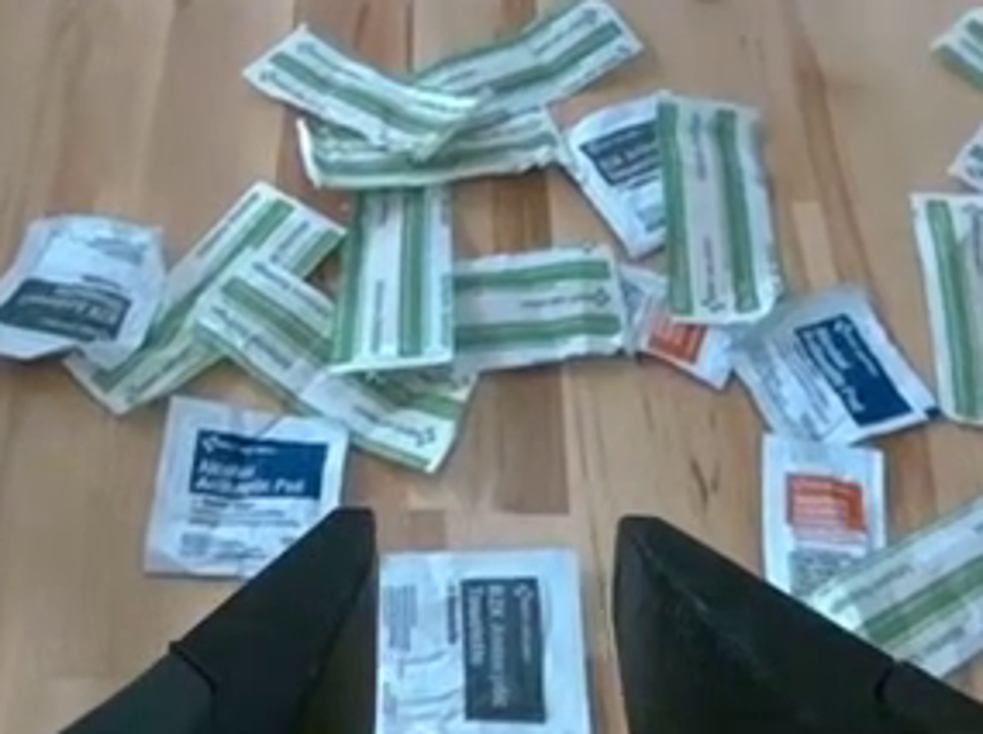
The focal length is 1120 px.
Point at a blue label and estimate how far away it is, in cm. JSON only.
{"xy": [246, 466], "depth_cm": 30.6}
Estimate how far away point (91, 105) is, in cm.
37.6
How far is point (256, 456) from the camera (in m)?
0.307
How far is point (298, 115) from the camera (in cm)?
37.5
